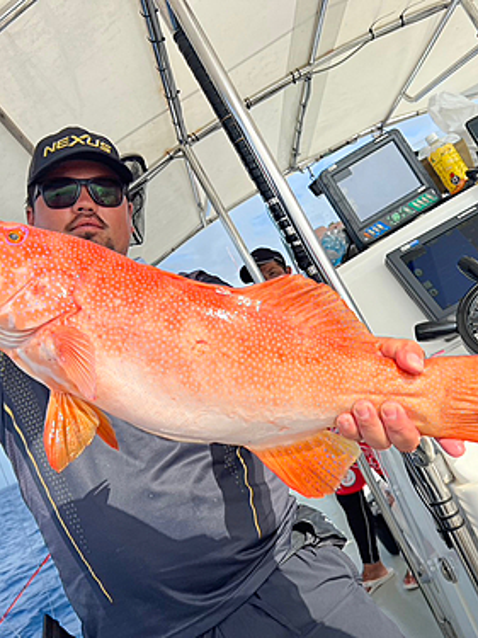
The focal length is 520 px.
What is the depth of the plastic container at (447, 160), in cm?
117.4
